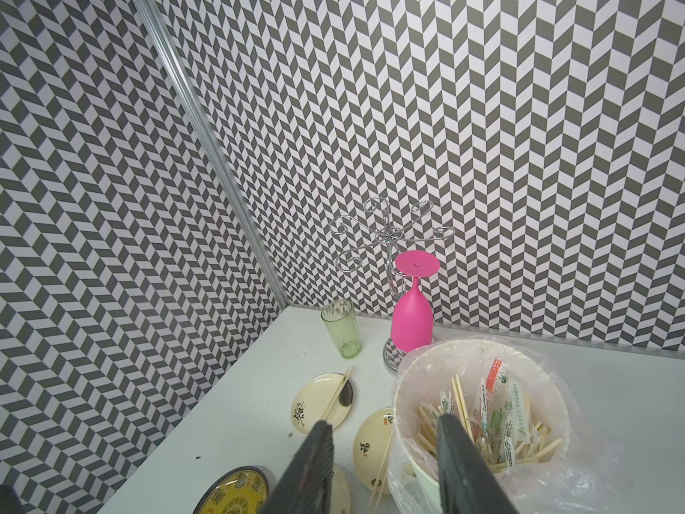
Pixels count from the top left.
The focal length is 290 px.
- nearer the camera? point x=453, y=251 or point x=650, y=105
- Point x=650, y=105
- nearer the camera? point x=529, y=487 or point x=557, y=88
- Point x=529, y=487
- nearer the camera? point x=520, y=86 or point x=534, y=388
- Point x=534, y=388
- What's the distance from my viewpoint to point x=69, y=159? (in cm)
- Approx. 61.2 cm
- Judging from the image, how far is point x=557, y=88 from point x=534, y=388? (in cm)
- Approx. 39.9 cm
